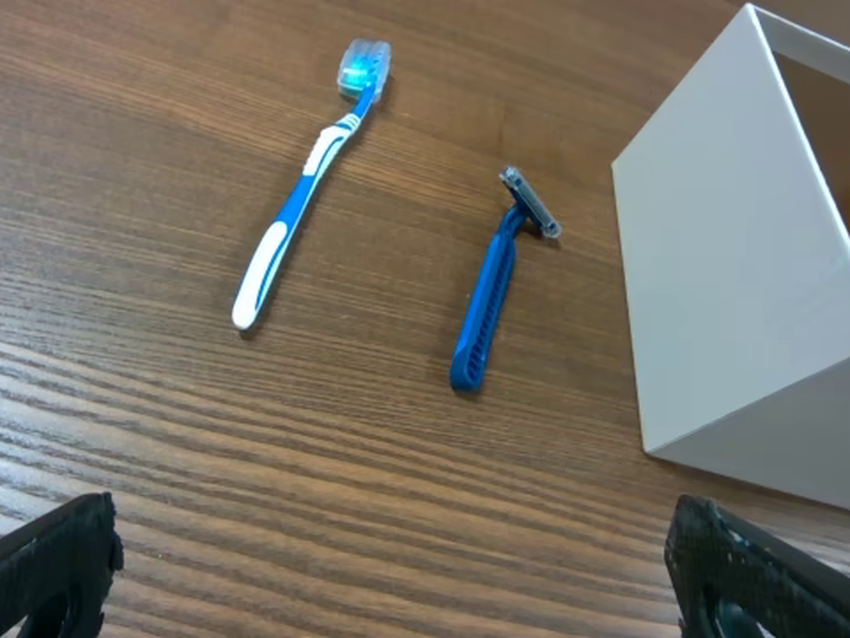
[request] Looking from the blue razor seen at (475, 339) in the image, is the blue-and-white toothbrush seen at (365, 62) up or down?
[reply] Up
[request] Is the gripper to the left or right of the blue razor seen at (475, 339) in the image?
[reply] Left
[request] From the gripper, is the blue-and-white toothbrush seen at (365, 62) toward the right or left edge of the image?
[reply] Left
